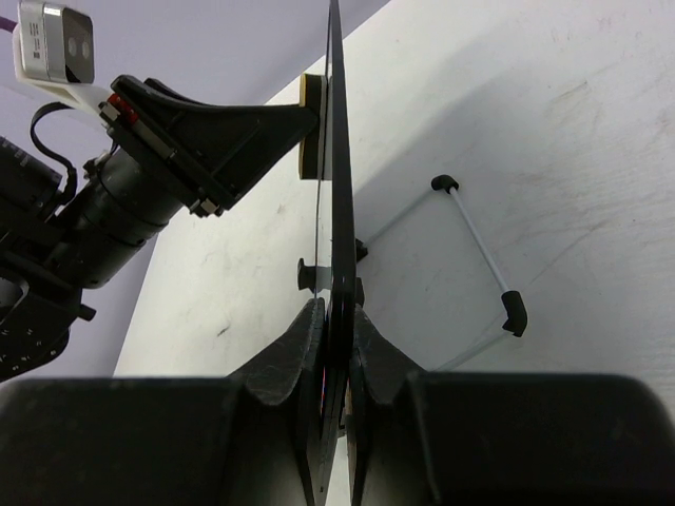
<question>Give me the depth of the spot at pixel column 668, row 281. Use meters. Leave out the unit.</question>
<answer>0.206</answer>
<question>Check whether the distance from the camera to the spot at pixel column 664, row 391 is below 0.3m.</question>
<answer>Yes</answer>
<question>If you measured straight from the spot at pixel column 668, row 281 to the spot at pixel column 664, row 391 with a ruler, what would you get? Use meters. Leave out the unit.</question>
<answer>0.054</answer>
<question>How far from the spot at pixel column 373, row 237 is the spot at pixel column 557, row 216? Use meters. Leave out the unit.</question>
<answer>0.160</answer>
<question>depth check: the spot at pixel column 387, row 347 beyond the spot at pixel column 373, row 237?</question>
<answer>No</answer>
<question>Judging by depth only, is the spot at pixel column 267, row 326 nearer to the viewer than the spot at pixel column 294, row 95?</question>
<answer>Yes</answer>
